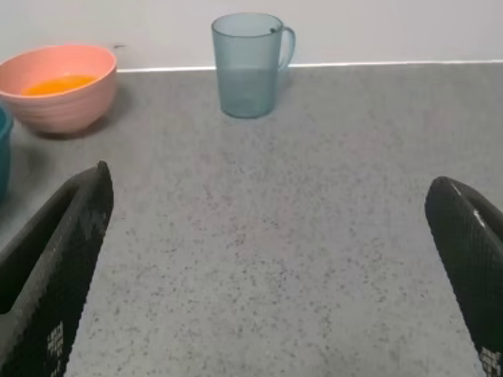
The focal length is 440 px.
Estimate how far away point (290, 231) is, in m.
0.40
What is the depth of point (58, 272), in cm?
8.7
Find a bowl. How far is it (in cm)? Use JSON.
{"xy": [62, 112], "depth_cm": 48.5}
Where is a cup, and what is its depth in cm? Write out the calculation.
Pixel: (249, 86)
Endpoints: (253, 14), (253, 118)
Size in pixels = 118 − 14 = 104 px
Actual size ≈ 12.9 cm
Depth = focal length × actual size ÷ size in pixels = 440 × 12.9 ÷ 104 = 54.6 cm
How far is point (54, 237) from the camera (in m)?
0.09
